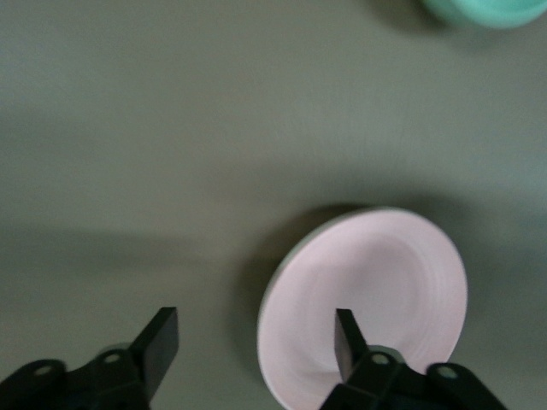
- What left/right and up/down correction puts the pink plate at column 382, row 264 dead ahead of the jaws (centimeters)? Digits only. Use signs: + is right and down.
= 10, -1
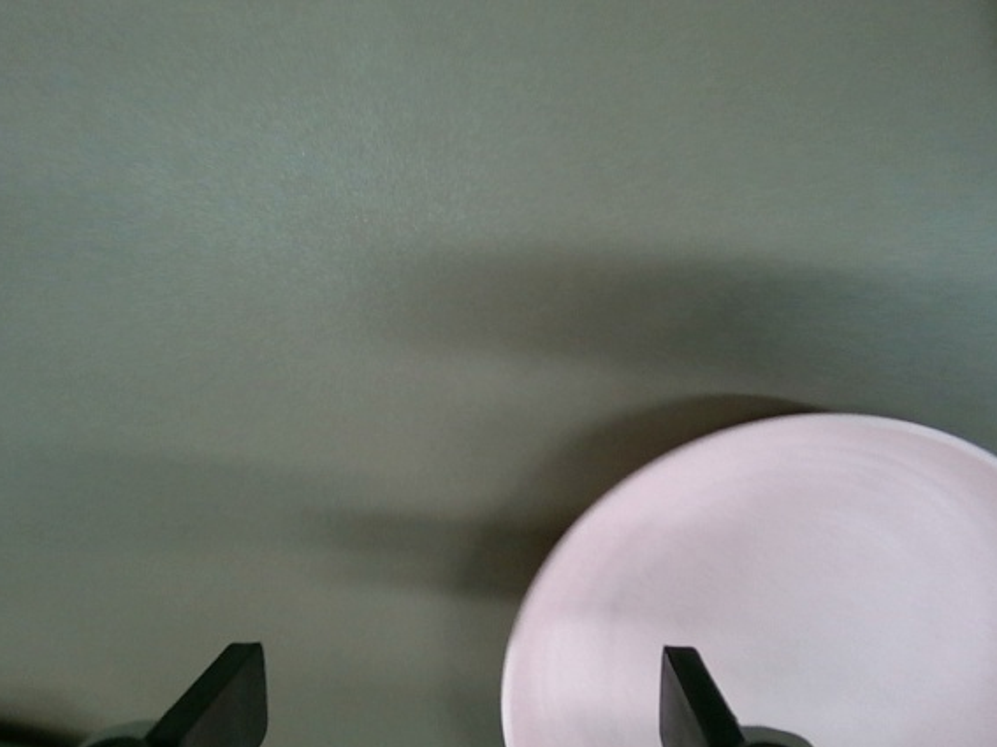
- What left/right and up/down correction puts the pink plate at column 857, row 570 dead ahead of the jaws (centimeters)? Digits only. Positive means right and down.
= 13, -1
